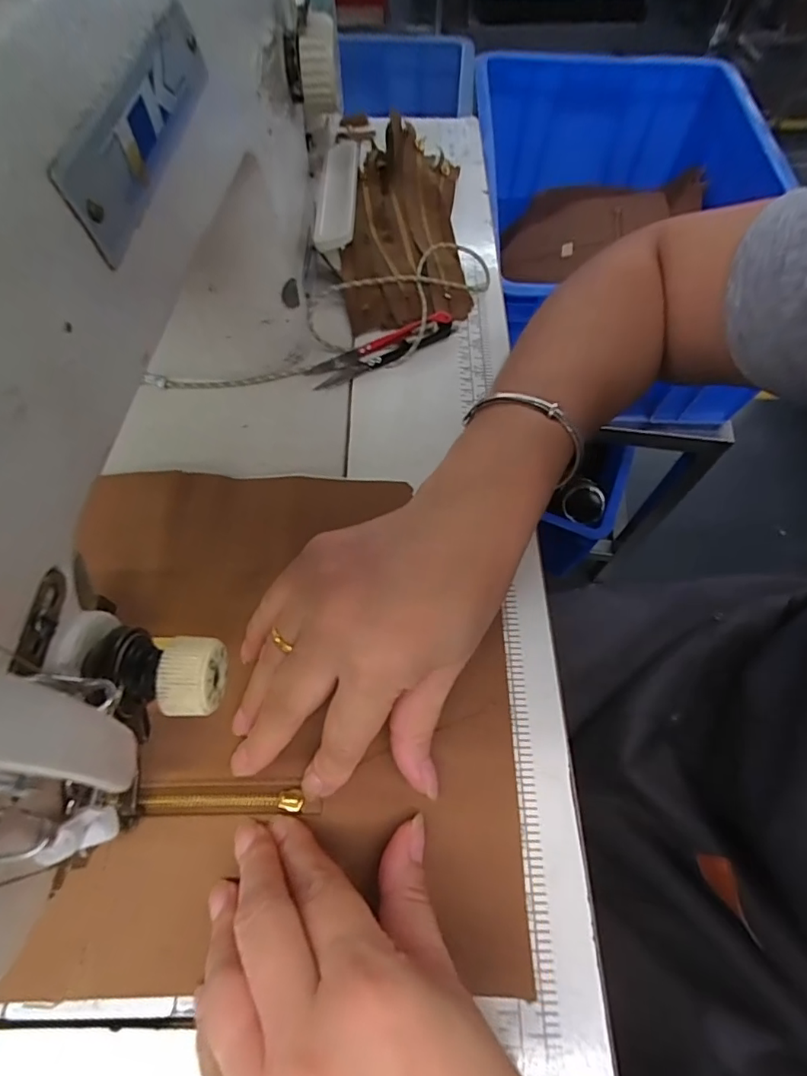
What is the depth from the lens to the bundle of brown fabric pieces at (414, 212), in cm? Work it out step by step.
Edge pixels: (392, 113), (414, 321)
True span parallel to the image plane ≈ 16.9 cm
Span in pixels = √((414 − 392)² + (321 − 113)²) = 209 px
Focal length ≈ 520 px
Distance from the camera = focal length × true span ÷ span in pixels = 520 × 16.9 ÷ 209 = 42.0 cm
